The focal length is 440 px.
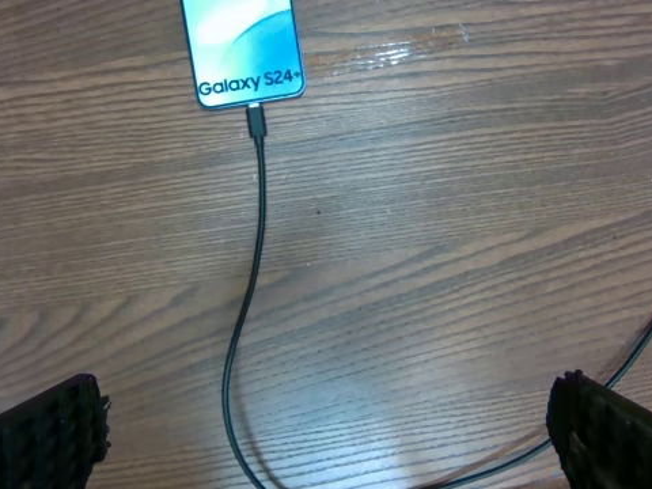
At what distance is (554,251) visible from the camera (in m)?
0.326

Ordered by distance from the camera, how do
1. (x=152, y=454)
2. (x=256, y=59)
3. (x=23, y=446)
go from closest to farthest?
(x=23, y=446) < (x=256, y=59) < (x=152, y=454)

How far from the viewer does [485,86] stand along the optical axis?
1.030ft

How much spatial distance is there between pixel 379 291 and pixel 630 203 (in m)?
0.196

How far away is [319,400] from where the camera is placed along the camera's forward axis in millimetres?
327

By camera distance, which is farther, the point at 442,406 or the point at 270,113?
the point at 442,406

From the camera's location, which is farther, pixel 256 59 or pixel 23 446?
pixel 256 59

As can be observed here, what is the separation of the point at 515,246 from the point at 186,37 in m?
0.275

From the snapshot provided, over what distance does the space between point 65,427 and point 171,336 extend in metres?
0.246

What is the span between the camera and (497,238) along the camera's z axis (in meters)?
0.323

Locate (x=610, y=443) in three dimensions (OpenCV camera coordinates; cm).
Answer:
(4.7, 3.3, 7.2)

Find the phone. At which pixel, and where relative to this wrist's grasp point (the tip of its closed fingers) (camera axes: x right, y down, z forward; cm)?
[242, 49], offset (-5.4, -16.6, 20.2)

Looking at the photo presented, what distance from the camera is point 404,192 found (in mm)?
318

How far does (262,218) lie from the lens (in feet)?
1.027

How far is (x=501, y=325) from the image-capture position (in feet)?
1.077

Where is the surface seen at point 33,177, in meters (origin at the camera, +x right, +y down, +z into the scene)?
(-0.207, -0.048, 0.306)

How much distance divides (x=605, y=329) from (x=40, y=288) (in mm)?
417

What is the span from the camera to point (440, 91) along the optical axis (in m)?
0.313

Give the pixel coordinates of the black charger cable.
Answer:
[250, 284]
